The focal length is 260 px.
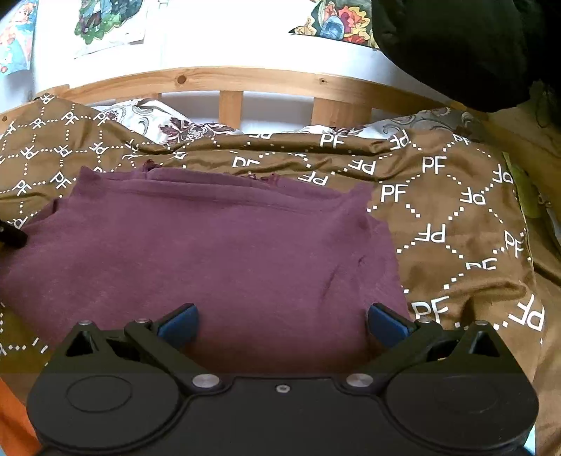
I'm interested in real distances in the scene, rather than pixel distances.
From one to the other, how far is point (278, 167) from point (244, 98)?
25.3 centimetres

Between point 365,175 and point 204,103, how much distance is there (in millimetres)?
370

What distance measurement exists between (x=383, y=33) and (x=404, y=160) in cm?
17.4

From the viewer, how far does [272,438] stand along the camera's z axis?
0.124 feet

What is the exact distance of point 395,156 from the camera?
11.83 inches

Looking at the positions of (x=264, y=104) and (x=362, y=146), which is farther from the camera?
(x=264, y=104)

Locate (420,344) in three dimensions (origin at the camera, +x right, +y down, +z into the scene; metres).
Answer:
(0.044, 0.033, 0.071)

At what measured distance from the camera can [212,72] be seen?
0.42 metres

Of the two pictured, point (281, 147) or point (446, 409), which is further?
point (281, 147)

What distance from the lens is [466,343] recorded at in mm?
64

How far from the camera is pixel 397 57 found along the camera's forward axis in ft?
0.81

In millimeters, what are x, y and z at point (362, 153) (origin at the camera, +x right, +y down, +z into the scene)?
(101, -115, 316)

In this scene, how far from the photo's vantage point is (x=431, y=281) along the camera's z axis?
0.622 feet

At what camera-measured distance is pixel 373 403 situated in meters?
0.05

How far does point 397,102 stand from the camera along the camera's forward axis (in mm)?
432

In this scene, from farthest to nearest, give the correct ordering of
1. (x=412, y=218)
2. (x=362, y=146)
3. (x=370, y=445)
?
(x=362, y=146), (x=412, y=218), (x=370, y=445)

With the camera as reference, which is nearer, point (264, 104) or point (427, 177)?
point (427, 177)

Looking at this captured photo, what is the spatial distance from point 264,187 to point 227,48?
398 mm

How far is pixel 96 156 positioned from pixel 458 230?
527mm

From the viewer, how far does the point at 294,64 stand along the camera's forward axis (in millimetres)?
455

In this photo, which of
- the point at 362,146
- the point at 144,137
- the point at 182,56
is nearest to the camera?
the point at 362,146

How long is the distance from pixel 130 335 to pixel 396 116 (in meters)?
0.55

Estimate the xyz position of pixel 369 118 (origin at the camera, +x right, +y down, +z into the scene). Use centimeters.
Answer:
(17.0, -24.5, 45.8)
